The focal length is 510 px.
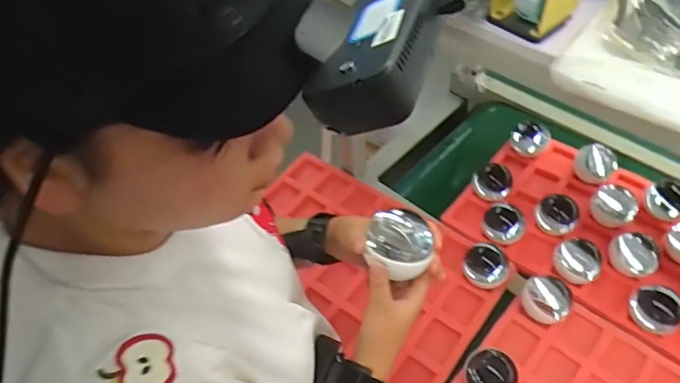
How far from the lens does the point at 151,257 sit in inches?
14.45

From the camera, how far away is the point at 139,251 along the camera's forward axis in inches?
13.92

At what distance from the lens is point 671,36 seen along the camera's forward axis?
0.540m

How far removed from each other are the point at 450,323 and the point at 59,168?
2.318 feet

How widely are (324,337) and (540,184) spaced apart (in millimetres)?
662

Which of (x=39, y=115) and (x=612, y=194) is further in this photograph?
(x=612, y=194)

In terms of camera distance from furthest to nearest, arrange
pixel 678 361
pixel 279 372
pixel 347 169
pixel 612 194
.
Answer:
pixel 347 169, pixel 612 194, pixel 678 361, pixel 279 372

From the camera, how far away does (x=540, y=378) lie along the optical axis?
2.559 ft

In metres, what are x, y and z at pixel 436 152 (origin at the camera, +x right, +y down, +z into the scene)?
(0.227, -0.092, 1.200)

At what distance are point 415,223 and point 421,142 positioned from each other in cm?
74.0

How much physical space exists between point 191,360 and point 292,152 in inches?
29.13

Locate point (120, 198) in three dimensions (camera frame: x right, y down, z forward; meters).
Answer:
(-0.123, 0.004, 0.288)

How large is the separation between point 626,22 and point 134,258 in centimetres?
54.2

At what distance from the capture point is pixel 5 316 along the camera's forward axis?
0.939 feet

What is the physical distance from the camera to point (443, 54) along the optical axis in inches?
49.00

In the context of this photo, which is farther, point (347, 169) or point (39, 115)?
point (347, 169)

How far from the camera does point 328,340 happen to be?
58.5cm

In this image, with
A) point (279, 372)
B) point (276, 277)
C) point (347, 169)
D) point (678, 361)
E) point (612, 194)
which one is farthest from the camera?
point (347, 169)

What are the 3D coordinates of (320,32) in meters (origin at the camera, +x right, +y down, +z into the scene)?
(-0.010, -0.077, 0.249)

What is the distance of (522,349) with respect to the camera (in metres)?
0.805

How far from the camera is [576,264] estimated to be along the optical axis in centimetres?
84.4

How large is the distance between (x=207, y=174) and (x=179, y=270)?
145 millimetres

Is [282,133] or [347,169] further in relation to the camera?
[347,169]
